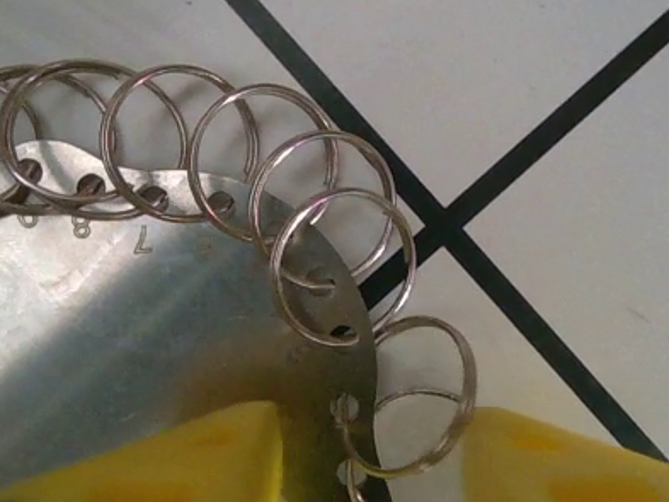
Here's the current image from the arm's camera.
Input: How distant is the spot at (588,404) from the spot at (271,499)?
A) 4.9 cm
B) 8.7 cm
Output: A
Input: Give the depth of the spot at (538,136) relative to the camera.
A) 20.6 cm
B) 5.0 cm
C) 2.4 cm
D) 10.1 cm
Output: D
Input: What's the distance from my viewpoint to the spot at (417,11)?
A) 1.4 cm
B) 10.1 cm
C) 5.2 cm
D) 2.7 cm
Output: B
Input: the depth at the spot at (271,499)?
A) 14.8 cm
B) 8.9 cm
C) 3.3 cm
D) 5.4 cm
Output: B
